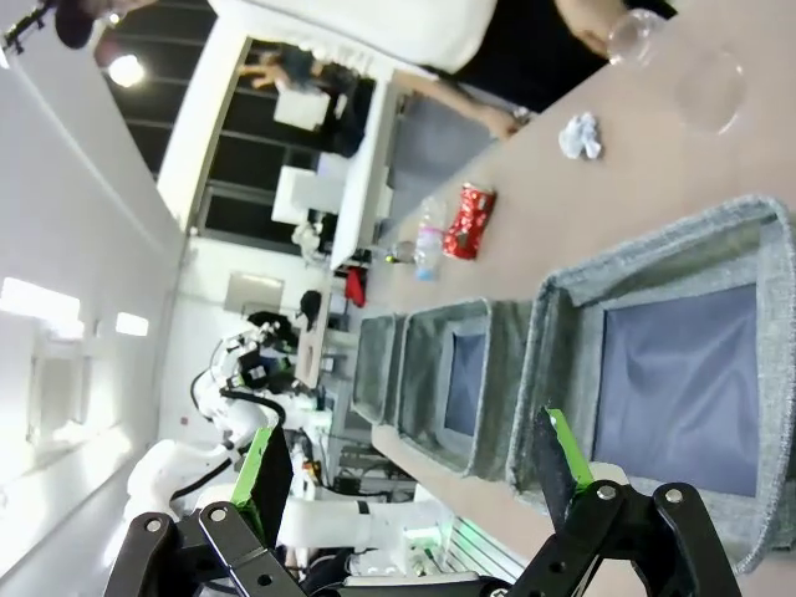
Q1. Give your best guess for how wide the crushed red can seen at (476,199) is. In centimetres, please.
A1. I'd estimate 4.9 cm.

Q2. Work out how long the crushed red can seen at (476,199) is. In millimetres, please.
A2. 122 mm, roughly.

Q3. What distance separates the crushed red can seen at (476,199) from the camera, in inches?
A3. Looks like 27.8 in.

